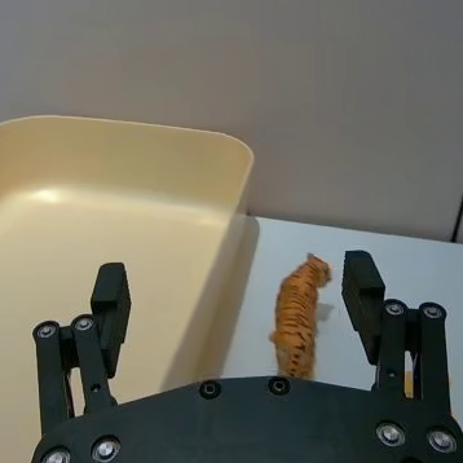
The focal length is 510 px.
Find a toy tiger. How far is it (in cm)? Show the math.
Location: (295, 313)
Opposite edges: (276, 311), (315, 318)
Size in pixels = √((315 - 276)² + (318 - 311)²) = 40 px
Physical size ≈ 2.4 cm
Distance = focal length × physical size / size in pixels = 510 × 2.4 / 40 = 30.6 cm
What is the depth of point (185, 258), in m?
0.422
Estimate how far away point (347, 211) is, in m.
0.466
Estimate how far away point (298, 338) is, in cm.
28.5
